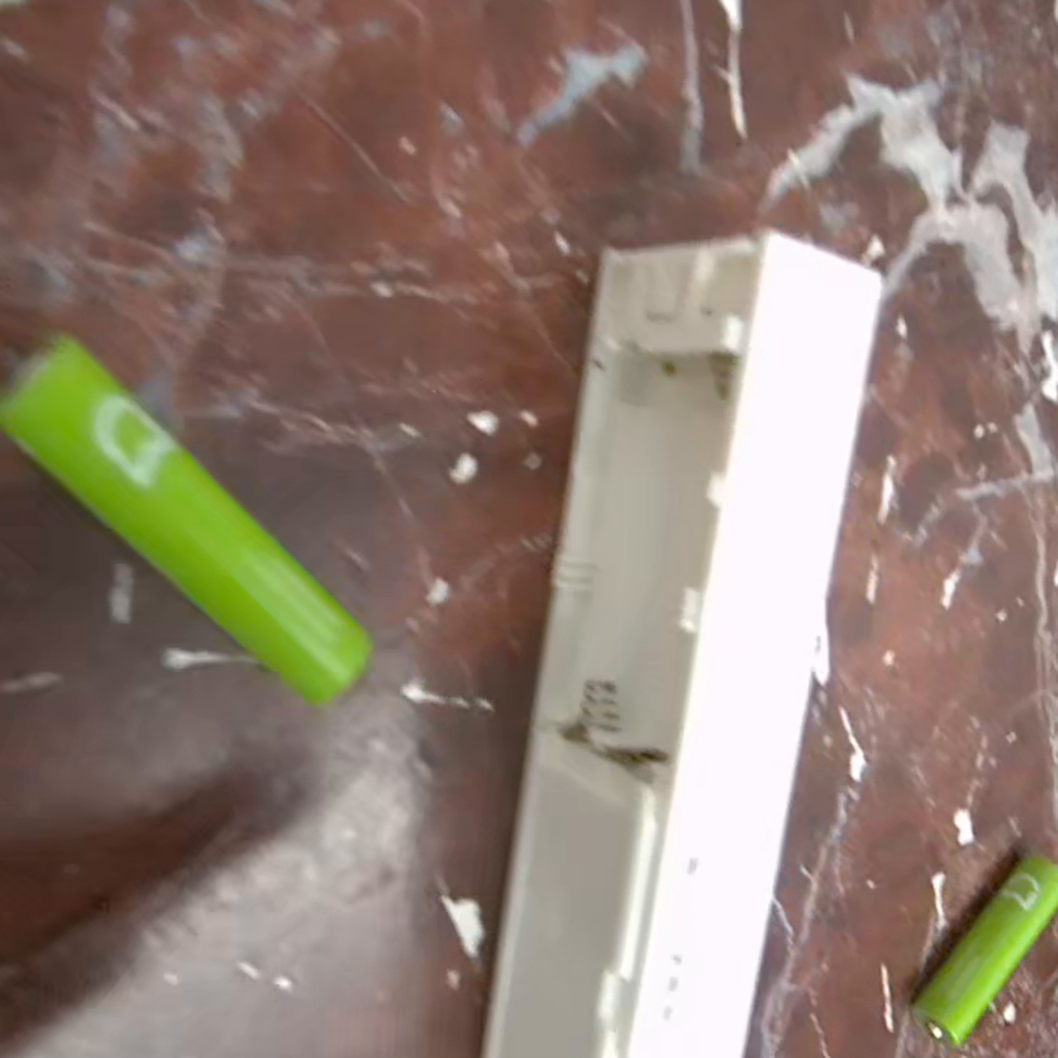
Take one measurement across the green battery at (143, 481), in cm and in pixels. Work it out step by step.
Real size ≈ 4.3 cm
Edge pixels: (24, 371), (355, 678)
Size in pixels = √((355 - 24)² + (678 - 371)²) = 451 px
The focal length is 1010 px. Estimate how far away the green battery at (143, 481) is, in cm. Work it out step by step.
Depth = focal length × real size / size in pixels = 1010 × 4.3 / 451 = 9.6 cm
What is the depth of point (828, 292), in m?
0.115
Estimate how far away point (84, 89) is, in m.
0.096
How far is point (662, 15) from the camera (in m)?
0.130
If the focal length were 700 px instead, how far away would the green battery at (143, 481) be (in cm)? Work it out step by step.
Depth = focal length × real size / size in pixels = 700 × 4.3 / 451 = 6.7 cm
